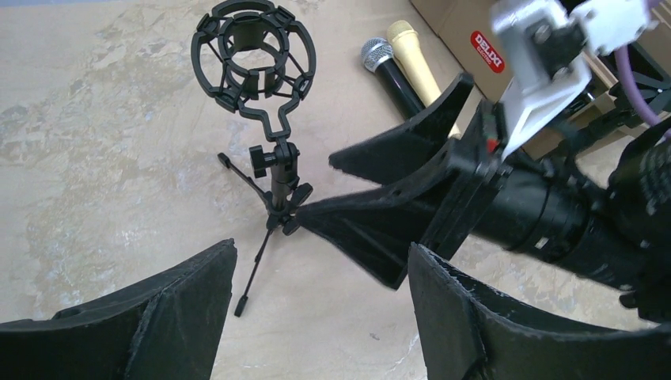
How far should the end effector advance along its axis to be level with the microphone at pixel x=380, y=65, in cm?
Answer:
40.7 cm or so.
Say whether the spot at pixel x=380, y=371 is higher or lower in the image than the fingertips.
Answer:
The spot at pixel x=380, y=371 is lower in the image.
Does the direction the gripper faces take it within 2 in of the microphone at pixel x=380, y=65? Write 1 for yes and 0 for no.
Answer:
0
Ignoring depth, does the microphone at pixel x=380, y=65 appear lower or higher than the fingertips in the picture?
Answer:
In the picture, the microphone at pixel x=380, y=65 appears higher than the fingertips.
